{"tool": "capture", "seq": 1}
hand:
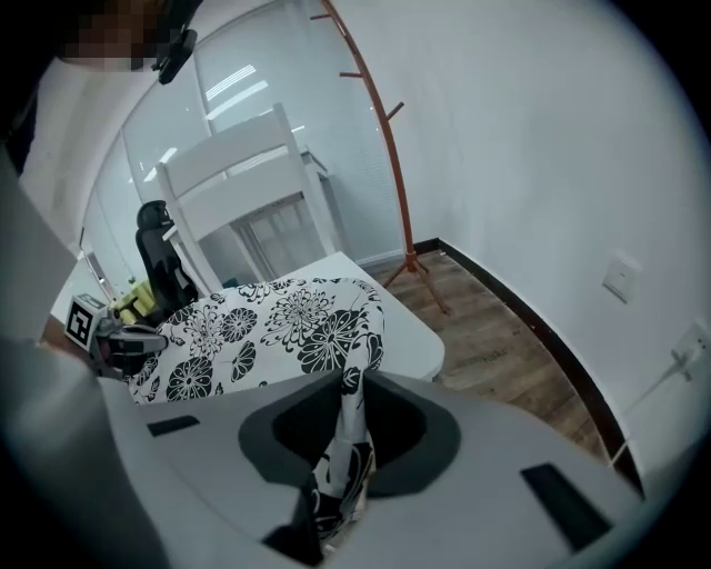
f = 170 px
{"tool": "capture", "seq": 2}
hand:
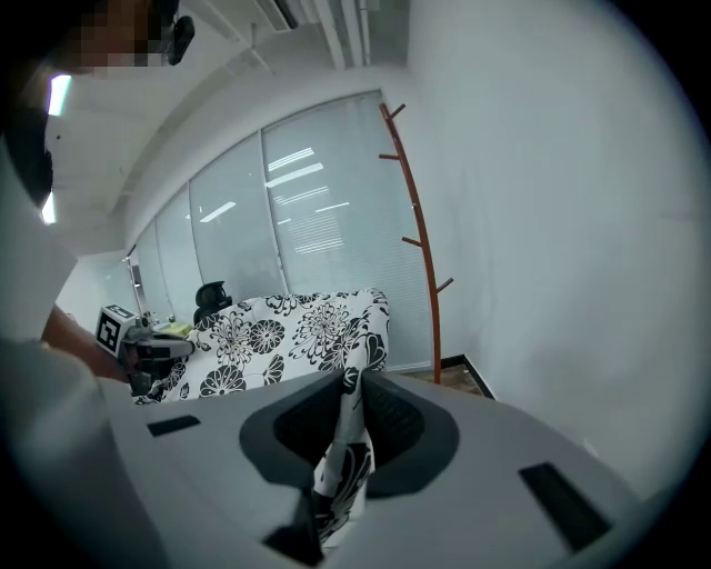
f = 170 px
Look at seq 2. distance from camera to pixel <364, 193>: 119.0 centimeters
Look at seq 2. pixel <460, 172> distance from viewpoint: 72.5 centimeters
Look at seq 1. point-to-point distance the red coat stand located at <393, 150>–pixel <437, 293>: 64.9 centimeters
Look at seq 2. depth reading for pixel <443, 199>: 104.8 centimeters
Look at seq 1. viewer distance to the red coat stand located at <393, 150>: 53.6 centimeters
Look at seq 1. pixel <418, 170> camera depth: 93.1 centimeters
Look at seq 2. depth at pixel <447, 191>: 96.5 centimeters
